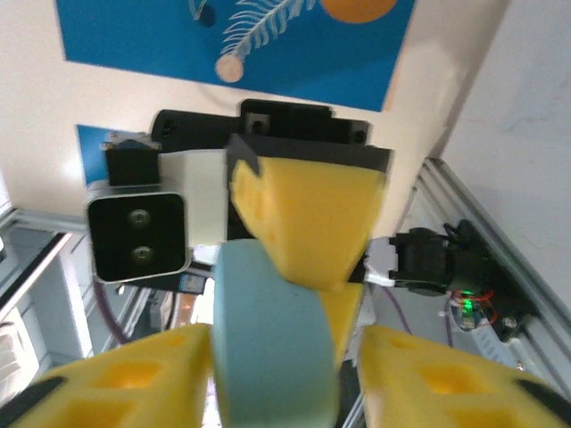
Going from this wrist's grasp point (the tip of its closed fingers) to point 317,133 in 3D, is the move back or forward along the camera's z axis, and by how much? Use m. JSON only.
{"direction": "forward", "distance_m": 0.057}

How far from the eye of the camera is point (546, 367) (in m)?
0.39

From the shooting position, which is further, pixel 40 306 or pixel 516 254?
pixel 40 306

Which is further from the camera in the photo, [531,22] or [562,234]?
[531,22]

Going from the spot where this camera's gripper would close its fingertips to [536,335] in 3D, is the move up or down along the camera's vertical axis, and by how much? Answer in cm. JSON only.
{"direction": "down", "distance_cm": 11.3}

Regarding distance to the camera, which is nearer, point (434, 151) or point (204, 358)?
point (204, 358)

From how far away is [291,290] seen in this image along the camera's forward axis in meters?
0.08

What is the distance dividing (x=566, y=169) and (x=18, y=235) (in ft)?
13.34

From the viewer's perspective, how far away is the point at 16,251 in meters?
3.21

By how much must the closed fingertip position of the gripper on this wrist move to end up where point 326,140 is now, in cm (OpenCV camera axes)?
(1.7, -6.5, 5.8)

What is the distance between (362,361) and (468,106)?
65.1 centimetres

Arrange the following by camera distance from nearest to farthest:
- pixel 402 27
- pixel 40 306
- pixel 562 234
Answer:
1. pixel 562 234
2. pixel 402 27
3. pixel 40 306

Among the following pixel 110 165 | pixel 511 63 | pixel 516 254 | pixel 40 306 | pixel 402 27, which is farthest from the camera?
pixel 40 306

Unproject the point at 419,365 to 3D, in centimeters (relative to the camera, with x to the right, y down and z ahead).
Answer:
(2.7, 3.0, 6.8)

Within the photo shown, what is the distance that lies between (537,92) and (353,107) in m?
0.31

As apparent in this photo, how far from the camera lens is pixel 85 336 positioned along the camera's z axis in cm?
441.0

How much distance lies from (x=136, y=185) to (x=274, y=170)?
85 millimetres

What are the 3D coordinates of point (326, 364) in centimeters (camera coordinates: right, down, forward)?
(0.9, 3.2, 7.4)

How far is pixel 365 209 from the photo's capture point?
92mm

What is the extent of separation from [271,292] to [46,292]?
4588 millimetres

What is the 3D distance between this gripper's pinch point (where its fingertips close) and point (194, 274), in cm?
94.2

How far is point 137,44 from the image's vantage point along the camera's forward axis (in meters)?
0.63

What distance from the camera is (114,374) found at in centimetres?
7.0

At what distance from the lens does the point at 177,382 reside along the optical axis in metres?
0.07

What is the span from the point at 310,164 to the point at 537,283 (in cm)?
45.0

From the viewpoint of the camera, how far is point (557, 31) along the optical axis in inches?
17.53

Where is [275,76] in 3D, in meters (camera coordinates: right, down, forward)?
(-0.014, -0.259, 0.663)
